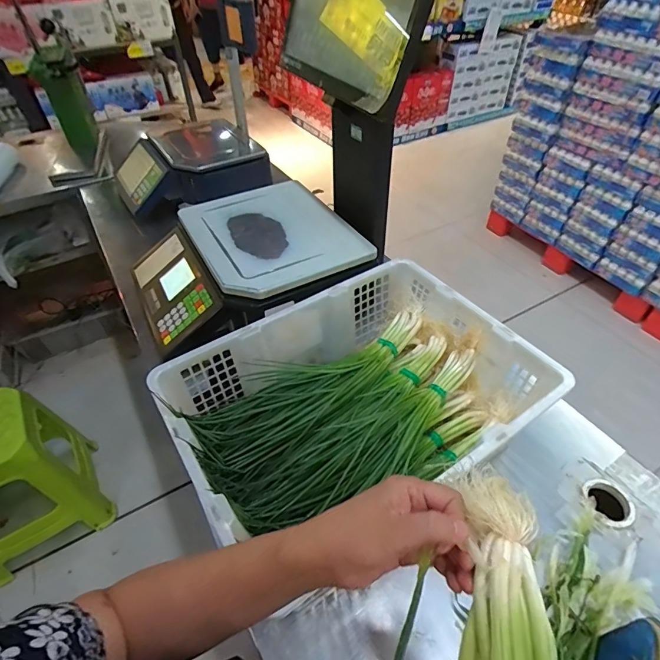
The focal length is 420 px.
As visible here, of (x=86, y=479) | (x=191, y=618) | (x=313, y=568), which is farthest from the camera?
(x=86, y=479)

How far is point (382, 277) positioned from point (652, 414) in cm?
188.6

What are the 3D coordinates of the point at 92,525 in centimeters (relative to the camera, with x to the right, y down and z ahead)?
(-74.3, 61.4, 130.0)

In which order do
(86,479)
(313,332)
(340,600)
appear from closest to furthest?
(340,600) → (313,332) → (86,479)

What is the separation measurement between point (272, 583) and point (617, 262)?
221.4cm

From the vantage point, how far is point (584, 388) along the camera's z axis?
2.105 meters

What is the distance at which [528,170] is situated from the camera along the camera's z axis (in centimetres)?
219.8

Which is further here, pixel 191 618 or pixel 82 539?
pixel 82 539

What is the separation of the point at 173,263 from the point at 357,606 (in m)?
0.672

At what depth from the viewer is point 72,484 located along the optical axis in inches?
48.01

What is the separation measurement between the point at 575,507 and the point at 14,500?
1588 mm

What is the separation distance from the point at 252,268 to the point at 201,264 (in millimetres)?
118

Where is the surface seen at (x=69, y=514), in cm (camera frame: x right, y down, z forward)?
(-76.5, 54.3, 122.1)

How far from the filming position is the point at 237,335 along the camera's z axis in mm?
604

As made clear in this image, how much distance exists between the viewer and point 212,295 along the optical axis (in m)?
0.737

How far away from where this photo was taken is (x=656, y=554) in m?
0.554

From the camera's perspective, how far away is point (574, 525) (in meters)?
0.570

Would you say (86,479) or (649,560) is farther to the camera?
(86,479)

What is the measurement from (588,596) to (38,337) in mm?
1896

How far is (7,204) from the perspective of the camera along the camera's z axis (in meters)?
1.105

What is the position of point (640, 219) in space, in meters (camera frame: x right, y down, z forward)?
(1.350, -0.481, 1.806)

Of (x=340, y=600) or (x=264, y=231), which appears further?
(x=264, y=231)

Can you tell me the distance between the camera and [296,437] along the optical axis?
56.0 centimetres
